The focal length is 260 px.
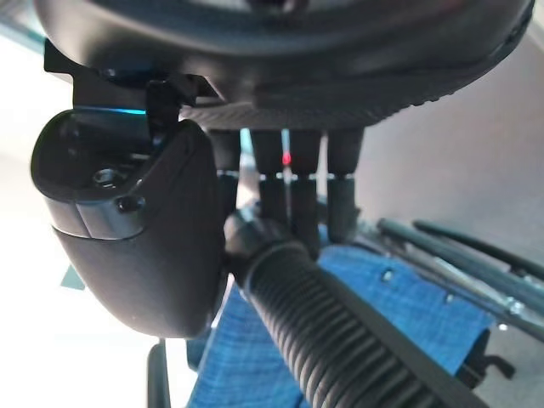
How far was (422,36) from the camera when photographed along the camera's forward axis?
0.151 feet

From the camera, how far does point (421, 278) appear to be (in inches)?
10.10

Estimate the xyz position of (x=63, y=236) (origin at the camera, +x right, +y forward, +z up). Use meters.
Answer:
(-0.046, 0.057, -0.005)

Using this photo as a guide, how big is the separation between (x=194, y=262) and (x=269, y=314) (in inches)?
1.02

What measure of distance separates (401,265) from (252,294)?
0.205m

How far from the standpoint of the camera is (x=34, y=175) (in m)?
0.051

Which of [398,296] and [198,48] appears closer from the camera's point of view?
[198,48]

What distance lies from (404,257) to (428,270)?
0.115 feet

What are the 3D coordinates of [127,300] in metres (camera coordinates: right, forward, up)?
(-0.039, 0.069, -0.024)

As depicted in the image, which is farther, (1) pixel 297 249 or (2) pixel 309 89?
(1) pixel 297 249

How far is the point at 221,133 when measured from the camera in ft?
0.343

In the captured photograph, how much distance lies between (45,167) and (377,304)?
25.0 centimetres

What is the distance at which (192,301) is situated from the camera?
3.02 inches

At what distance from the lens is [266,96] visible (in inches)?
2.19

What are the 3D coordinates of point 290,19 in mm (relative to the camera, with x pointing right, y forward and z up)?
(3, 40, 30)

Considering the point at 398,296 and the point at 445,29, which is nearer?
the point at 445,29

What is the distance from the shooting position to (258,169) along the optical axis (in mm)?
120

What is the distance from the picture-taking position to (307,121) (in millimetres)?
75

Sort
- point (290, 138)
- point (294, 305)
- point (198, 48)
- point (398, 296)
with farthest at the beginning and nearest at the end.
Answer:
point (398, 296), point (290, 138), point (294, 305), point (198, 48)

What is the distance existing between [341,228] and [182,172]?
0.092m

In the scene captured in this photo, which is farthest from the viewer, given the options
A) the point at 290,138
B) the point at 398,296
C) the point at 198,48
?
the point at 398,296

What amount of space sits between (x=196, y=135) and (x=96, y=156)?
22 millimetres

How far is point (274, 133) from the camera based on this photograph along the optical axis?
110 mm
